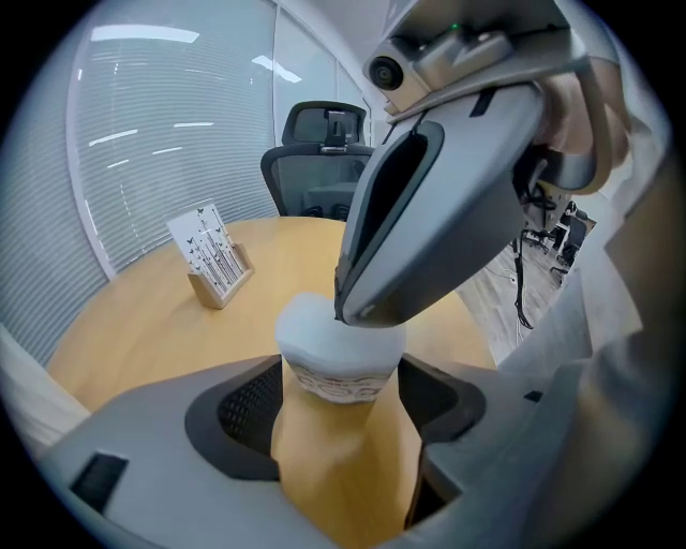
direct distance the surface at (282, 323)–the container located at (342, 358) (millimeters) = 31
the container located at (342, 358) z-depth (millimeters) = 68
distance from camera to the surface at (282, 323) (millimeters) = 65
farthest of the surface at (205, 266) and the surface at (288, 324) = surface at (205, 266)
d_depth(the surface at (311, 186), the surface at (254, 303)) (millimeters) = 392
